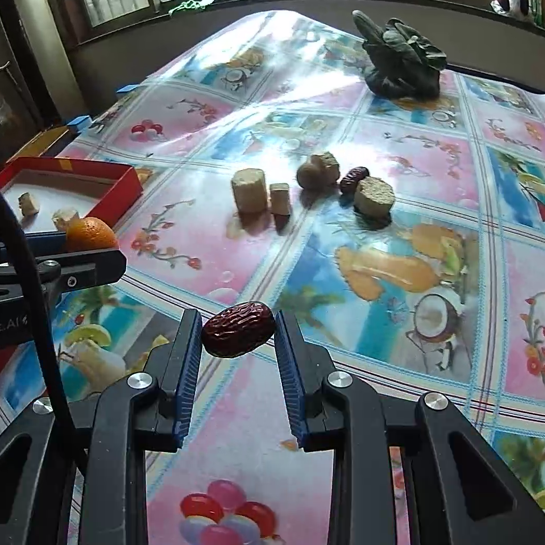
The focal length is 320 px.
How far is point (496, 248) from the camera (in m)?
0.178
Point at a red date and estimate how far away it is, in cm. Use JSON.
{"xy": [245, 325], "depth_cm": 11.6}
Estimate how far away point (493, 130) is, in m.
0.285
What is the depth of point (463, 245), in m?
0.189
